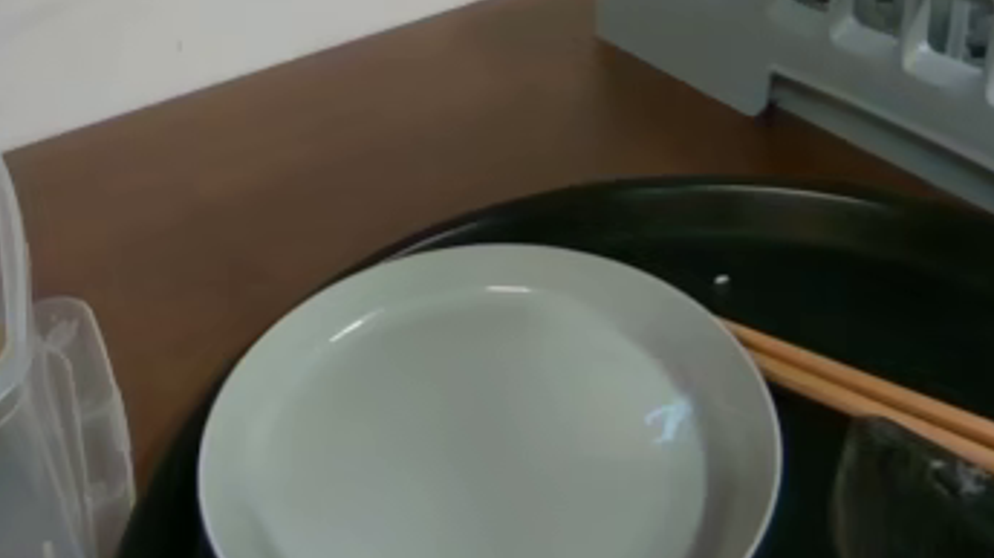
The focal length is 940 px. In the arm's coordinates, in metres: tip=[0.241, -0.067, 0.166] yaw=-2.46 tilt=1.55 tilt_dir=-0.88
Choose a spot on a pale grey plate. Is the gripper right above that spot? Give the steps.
Pale grey plate: at (486, 443)
Going straight down, the gripper lands: below the picture
Gap right in the picture ≈ 0.009 m
Gap up in the picture ≈ 0.172 m
Picture right, in the arm's axes = (cos(yaw), sin(yaw)) = (cos(-2.46), sin(-2.46)) = (-0.777, -0.630)
Picture up, in the arm's axes = (-sin(yaw), cos(yaw)) = (0.630, -0.777)
Move = gap right × picture right + gap up × picture up = 0.009 × (-0.777, -0.630) + 0.172 × (0.630, -0.777) = (0.101, -0.139) m
Target = tip + move = (0.241, -0.067) + (0.101, -0.139) = (0.342, -0.206) m
Distance to move = √(0.101² + (-0.139)²) = 0.172 m
Lined up (within 0.02 m)? 0.172 ≥ 0.02, so no
